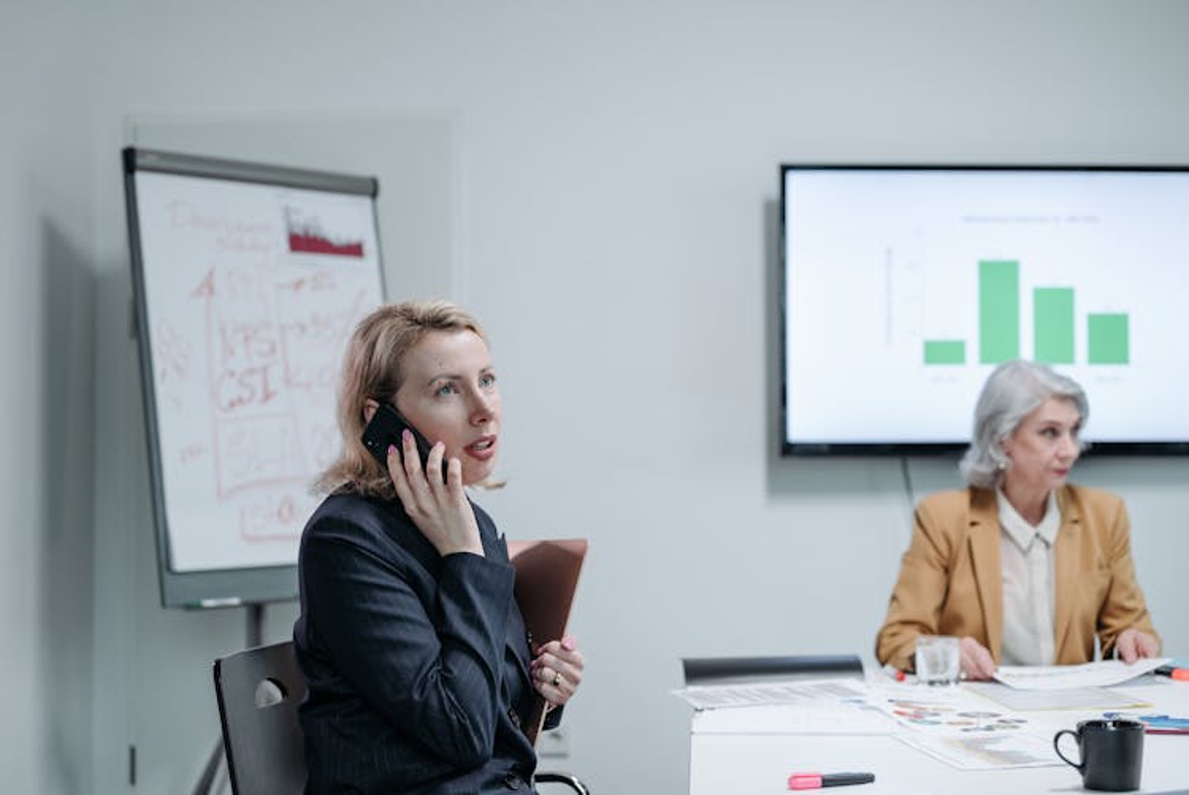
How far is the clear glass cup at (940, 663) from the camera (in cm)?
232.0
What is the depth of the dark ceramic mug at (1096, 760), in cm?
152.7
